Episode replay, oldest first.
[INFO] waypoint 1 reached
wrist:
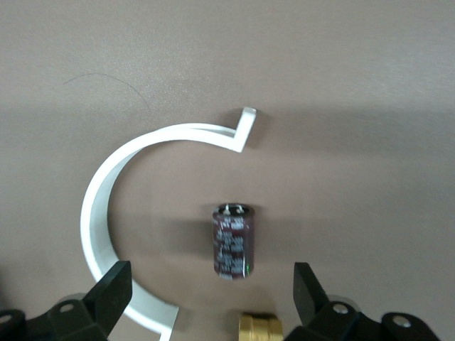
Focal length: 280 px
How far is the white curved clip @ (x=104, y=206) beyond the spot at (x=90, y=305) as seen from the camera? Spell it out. ten centimetres
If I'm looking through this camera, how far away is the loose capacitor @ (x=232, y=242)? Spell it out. eighteen centimetres
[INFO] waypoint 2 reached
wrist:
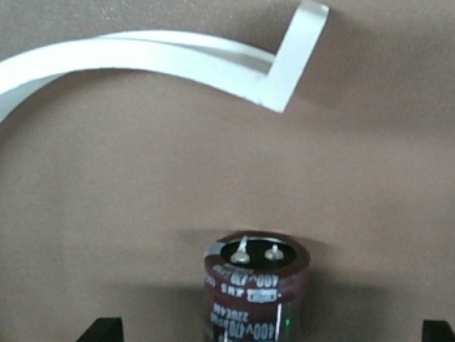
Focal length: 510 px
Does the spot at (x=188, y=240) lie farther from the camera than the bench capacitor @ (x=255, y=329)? yes
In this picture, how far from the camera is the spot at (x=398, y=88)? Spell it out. fourteen centimetres
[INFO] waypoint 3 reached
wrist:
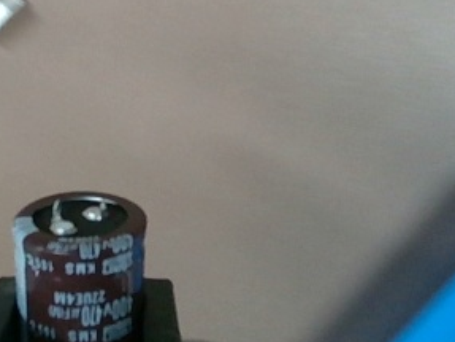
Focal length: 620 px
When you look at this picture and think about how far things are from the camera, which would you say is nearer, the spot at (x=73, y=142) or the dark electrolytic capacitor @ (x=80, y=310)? the dark electrolytic capacitor @ (x=80, y=310)
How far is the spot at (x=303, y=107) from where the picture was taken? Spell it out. thirty-two centimetres
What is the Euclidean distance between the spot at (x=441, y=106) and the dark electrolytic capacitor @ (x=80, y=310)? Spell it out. twenty-five centimetres
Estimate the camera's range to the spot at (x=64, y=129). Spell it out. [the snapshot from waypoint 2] sixteen centimetres
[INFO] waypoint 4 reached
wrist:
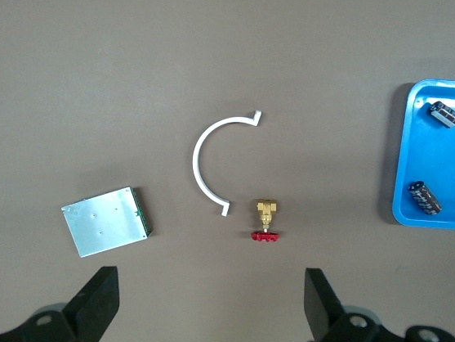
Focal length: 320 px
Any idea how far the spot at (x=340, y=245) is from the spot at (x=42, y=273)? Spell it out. fifty-eight centimetres
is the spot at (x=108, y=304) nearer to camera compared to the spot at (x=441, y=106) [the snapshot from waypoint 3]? yes
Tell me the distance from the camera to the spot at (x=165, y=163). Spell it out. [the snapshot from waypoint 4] fifty-nine centimetres
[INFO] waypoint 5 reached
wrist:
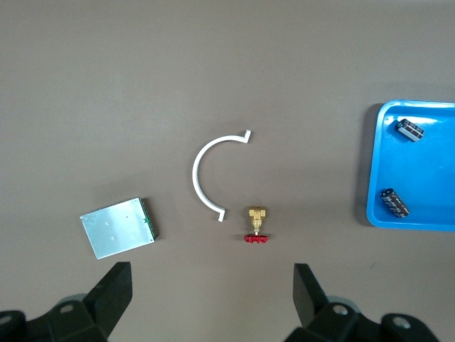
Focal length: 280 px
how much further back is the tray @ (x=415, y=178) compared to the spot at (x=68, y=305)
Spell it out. forty-nine centimetres
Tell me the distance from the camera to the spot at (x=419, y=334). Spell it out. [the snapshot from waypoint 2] sixteen centimetres
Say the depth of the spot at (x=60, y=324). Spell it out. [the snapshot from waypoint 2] eighteen centimetres
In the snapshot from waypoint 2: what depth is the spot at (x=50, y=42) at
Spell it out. sixteen centimetres
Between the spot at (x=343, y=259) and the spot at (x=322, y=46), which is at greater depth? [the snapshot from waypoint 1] the spot at (x=343, y=259)
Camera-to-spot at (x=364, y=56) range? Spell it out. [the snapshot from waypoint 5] fifty-six centimetres
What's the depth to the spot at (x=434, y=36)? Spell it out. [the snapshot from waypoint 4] fifty-five centimetres
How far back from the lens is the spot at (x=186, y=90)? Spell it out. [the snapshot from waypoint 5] fifty-seven centimetres
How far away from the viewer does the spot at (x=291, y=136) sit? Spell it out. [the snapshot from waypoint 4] fifty-eight centimetres
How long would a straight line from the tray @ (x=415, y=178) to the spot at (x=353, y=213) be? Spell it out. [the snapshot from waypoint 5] fifteen centimetres
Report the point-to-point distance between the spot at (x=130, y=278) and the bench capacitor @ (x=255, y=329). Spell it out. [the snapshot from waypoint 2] five centimetres
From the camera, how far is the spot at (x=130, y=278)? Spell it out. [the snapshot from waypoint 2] seventeen centimetres
